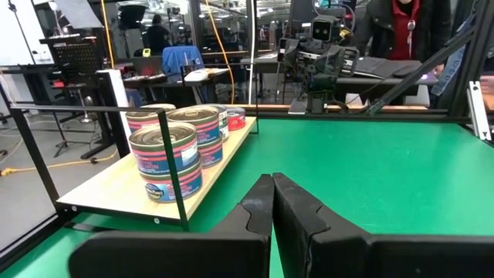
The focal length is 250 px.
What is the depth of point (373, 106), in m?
0.684
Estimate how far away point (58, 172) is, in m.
2.287
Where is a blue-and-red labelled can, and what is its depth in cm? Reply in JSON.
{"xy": [147, 138], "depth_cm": 31.6}
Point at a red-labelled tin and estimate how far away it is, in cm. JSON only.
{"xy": [235, 112], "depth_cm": 57.0}
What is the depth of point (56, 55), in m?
2.161
